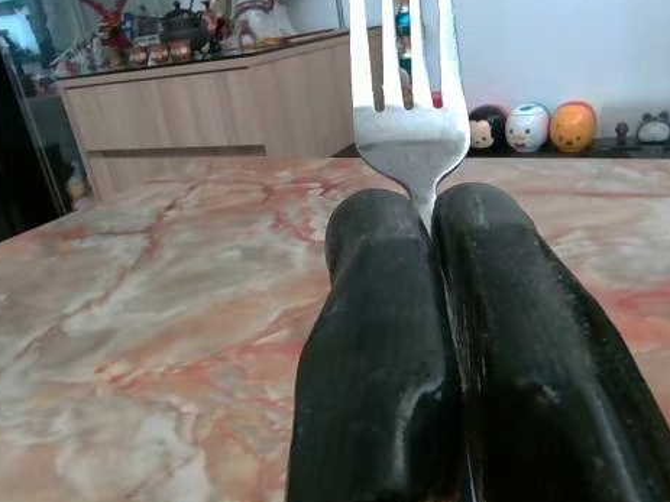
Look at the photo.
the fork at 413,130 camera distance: 11 cm
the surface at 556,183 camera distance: 67 cm
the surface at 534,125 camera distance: 130 cm
